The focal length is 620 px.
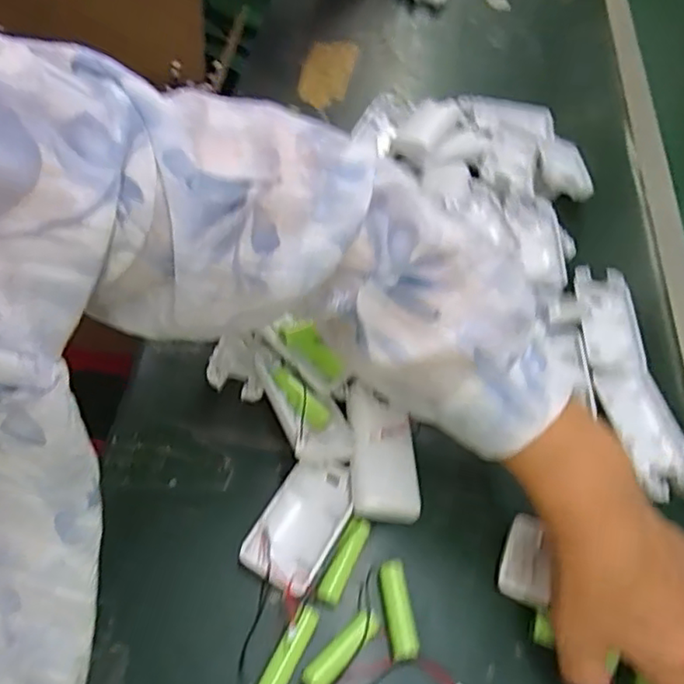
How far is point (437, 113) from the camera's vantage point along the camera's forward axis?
0.59 metres

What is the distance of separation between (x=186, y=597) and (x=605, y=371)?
1.113 ft

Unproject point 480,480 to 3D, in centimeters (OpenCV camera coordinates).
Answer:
(9.6, 9.6, 43.1)

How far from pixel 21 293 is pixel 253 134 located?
0.11 m

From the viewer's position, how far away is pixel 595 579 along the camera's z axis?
12.11 inches

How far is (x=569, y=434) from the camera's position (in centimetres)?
31.2

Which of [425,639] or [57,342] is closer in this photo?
[57,342]

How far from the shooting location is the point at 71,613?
0.27m

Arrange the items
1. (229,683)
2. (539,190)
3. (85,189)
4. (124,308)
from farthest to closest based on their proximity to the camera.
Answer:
(539,190) > (229,683) > (124,308) > (85,189)

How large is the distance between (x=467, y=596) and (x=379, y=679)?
0.239 ft

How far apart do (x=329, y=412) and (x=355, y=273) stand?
137mm

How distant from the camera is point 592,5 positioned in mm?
789

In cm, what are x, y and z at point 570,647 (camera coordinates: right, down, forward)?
(11.7, 15.7, 32.1)

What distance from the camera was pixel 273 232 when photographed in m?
0.27

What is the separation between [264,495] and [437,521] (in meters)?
0.11

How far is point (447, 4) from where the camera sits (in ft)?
2.42

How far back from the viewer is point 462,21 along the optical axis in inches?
29.15

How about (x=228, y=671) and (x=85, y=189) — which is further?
(x=228, y=671)

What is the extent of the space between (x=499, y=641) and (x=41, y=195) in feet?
1.11

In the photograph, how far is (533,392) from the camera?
305 millimetres

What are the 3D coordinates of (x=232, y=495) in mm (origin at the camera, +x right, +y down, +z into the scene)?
(-69, 98, 397)

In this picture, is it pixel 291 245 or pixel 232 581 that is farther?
pixel 232 581

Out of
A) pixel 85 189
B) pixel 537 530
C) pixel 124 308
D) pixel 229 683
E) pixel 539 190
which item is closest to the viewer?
pixel 85 189
